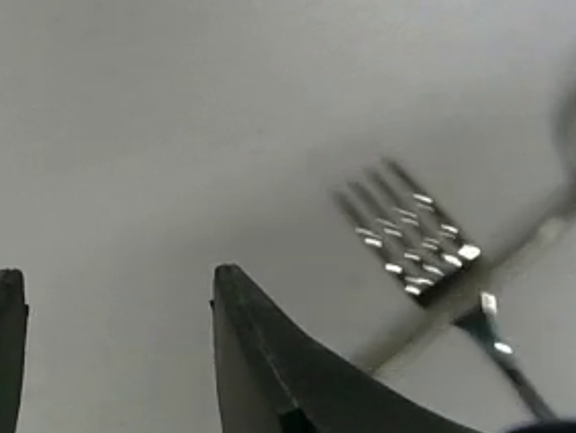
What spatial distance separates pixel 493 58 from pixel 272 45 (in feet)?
0.23

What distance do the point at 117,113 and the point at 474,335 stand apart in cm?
14.4

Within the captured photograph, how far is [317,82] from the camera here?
27.6 centimetres

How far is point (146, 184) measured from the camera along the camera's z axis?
29.1 centimetres

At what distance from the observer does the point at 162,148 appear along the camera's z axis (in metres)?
0.29

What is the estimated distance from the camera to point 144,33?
28.2 cm

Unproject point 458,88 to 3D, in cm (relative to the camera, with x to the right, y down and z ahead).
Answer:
(5.3, -4.1, 26.9)

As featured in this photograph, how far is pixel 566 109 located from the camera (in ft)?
0.87

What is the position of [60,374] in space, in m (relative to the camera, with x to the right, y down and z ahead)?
(-0.089, 0.062, 0.311)

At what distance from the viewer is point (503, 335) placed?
280 millimetres

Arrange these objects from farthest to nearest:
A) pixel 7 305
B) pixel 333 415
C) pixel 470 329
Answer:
pixel 470 329 > pixel 7 305 > pixel 333 415

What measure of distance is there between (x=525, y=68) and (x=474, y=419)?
117 millimetres

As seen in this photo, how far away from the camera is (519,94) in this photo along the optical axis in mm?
267

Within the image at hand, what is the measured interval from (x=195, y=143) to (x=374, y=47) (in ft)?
0.23

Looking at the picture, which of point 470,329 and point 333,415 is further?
point 470,329

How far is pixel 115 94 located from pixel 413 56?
0.10m

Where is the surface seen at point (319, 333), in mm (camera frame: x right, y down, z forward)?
(10, 41, 291)

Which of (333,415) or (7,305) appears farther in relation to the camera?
(7,305)

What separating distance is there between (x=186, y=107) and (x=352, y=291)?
8.6 cm

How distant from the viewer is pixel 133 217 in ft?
0.97

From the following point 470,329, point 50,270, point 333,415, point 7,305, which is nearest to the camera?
point 333,415

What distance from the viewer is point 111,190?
0.29 metres

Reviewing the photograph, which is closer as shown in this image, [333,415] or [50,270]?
[333,415]
